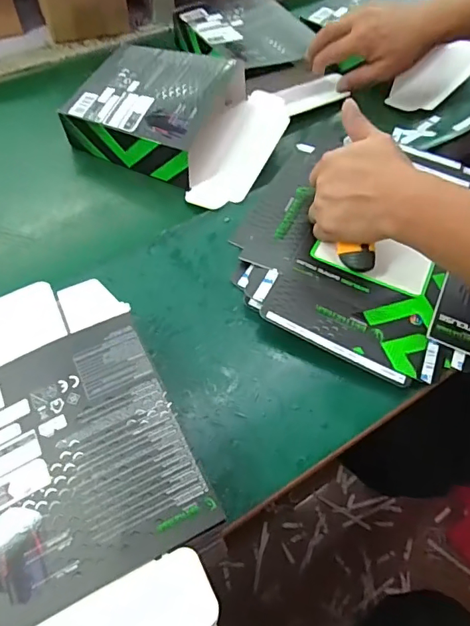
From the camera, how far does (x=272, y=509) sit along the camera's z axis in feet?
3.71

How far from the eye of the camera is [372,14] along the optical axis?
0.61 meters

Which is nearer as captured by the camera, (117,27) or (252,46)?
(252,46)

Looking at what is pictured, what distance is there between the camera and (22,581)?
0.31 metres

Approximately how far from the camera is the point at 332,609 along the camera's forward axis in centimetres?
105.3

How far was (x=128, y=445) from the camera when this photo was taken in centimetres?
34.8

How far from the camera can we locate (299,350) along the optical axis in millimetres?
477

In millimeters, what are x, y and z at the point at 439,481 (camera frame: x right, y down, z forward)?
(291, 239, 692)

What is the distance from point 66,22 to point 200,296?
0.58 m

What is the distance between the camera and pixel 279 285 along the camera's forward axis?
500 millimetres

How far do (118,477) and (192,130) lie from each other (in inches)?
16.13

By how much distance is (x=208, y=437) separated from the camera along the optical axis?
1.393 ft

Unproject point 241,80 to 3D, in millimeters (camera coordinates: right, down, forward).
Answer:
(8, -304, 638)

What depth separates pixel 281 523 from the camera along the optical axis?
3.650 ft

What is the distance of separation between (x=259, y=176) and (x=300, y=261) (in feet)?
0.47

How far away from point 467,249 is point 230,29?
51.1cm

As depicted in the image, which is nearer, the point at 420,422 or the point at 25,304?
the point at 25,304

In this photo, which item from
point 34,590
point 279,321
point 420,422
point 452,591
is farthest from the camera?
point 452,591

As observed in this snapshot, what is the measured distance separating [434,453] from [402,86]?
0.55 meters

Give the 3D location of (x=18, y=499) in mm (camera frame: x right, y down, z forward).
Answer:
(-148, 128, 335)

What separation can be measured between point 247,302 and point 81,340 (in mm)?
179

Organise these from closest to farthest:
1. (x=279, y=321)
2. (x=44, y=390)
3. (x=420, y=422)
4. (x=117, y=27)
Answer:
(x=44, y=390)
(x=279, y=321)
(x=420, y=422)
(x=117, y=27)

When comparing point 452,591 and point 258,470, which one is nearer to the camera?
point 258,470
